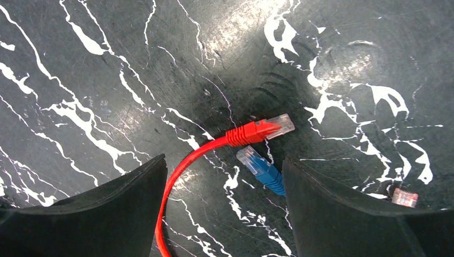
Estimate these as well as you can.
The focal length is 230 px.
* **gripper lateral delta to the blue plug (cm):** right 3.3
